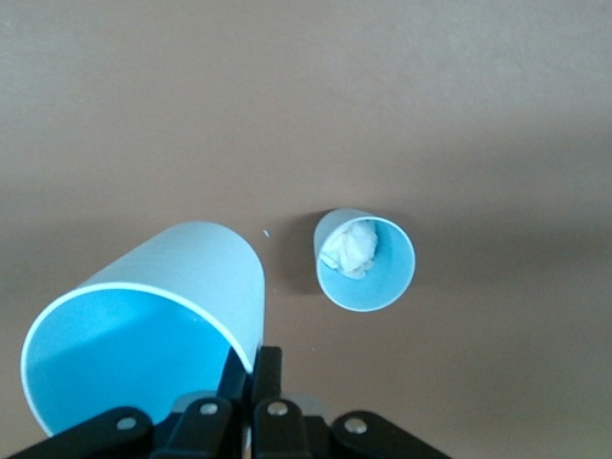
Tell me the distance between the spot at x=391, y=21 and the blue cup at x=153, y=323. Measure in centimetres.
31.9 centimetres
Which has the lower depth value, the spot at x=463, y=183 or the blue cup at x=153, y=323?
The blue cup at x=153, y=323
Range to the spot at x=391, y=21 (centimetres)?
39.9 centimetres
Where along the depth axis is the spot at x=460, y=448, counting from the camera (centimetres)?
52.2 centimetres
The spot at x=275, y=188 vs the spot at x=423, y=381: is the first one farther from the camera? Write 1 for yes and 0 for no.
0
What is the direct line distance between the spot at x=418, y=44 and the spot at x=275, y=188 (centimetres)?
17.8 centimetres
